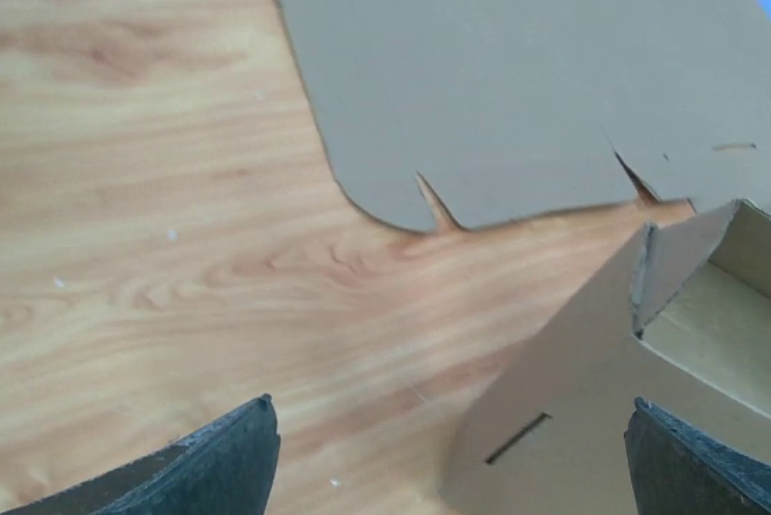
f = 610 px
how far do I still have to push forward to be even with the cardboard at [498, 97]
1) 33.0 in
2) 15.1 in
2)
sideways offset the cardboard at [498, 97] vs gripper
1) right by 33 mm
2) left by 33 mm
1)
